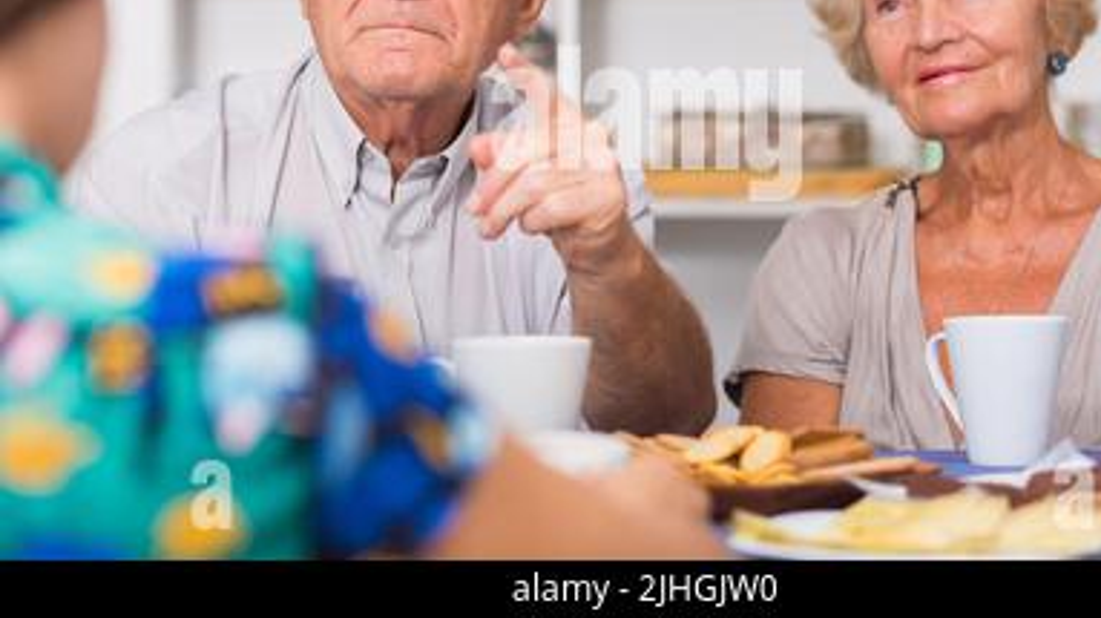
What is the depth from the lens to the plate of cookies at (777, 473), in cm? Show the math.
Edge pixels: (620, 435), (933, 471)
Physical size parallel to the image plane ≈ 19.6 cm
Size in the image = √((933 − 620)² + (471 − 435)²) = 315 px
Focal length ≈ 3250 px
Depth = focal length × physical size / size in the image = 3250 × 19.6 / 315 = 202.2 cm
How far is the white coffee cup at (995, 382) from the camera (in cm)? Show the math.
Edge pixels: (995, 315), (995, 467)
Physical size parallel to the image plane ≈ 10.2 cm
Size in the image = 467 − 315 = 152 px
Depth = focal length × physical size / size in the image = 3250 × 10.2 / 152 = 218.1 cm
